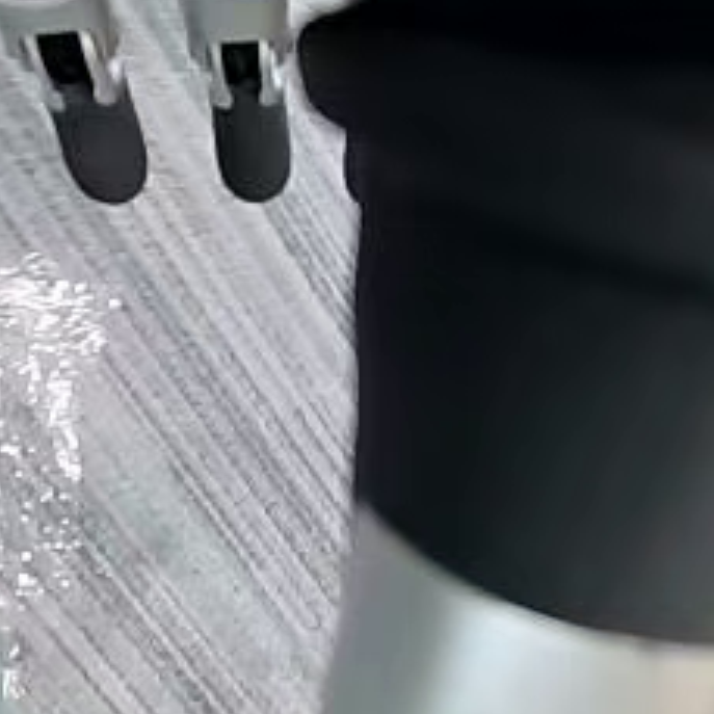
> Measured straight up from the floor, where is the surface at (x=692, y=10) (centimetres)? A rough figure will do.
Around 55 cm
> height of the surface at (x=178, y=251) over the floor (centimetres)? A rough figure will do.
Around 0 cm
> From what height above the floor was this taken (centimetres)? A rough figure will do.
Around 59 cm
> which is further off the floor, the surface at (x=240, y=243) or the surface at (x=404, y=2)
The surface at (x=404, y=2)
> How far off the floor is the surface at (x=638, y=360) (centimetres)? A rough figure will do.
Around 55 cm
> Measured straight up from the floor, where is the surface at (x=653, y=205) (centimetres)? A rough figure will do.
Around 55 cm
